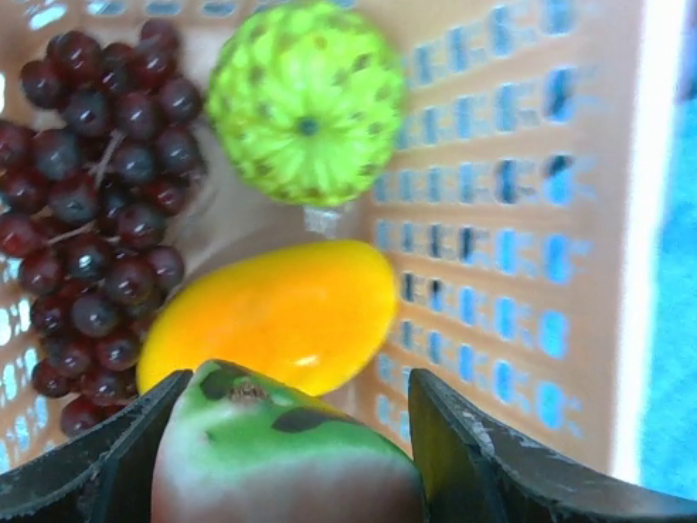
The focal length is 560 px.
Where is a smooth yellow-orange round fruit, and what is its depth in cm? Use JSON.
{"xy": [272, 316], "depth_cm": 22.3}
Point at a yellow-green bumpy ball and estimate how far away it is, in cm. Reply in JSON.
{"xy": [308, 104], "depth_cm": 19.9}
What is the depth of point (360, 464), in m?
0.104
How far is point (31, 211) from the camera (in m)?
0.228
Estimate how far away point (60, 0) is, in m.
0.215
